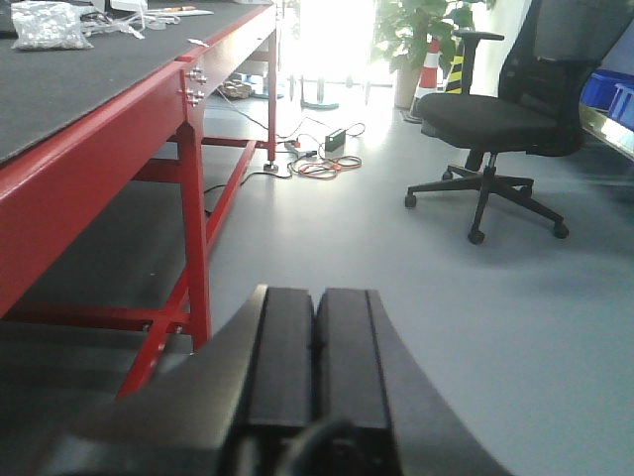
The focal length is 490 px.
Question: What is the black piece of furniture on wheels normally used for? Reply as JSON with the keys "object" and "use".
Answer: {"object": "office chair", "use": "sitting at a desk or workstation"}

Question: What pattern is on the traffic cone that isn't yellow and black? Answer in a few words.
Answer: Red and white bands

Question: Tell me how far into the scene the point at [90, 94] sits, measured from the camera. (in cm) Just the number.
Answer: 62

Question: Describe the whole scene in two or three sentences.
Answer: The photo shows an indoor workspace with a smooth grey floor and a red-framed table with a dark top on the left. A black office chair on wheels stands at the upper right, with a plant and traffic cones behind it and some cables lying on the floor. Dark gripper fingers reach up from the bottom of the view.

